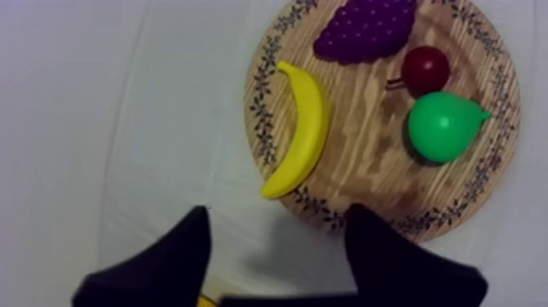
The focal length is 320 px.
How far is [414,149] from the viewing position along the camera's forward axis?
327 millimetres

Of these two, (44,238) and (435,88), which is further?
(44,238)

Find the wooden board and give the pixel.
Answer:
(379, 175)

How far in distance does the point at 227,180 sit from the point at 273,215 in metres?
0.076

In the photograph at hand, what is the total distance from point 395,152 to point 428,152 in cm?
5.8

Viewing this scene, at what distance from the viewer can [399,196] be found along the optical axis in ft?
1.083

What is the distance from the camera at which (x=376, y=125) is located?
0.343 metres

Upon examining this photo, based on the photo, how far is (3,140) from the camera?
311 millimetres

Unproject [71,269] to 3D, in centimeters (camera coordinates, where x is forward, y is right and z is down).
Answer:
(46.0, -36.8, 20.8)

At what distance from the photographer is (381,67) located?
340 millimetres

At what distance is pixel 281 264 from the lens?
379mm

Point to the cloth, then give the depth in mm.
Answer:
(82, 122), 429 mm

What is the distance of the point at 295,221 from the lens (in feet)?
1.225

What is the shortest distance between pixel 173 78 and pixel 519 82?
0.462 metres

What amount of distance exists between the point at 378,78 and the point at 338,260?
21.8cm

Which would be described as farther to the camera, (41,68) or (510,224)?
(41,68)

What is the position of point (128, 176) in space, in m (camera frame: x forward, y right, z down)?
(0.464, -0.231, 0.033)

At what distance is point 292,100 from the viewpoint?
1.216 ft

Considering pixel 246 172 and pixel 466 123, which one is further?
pixel 246 172
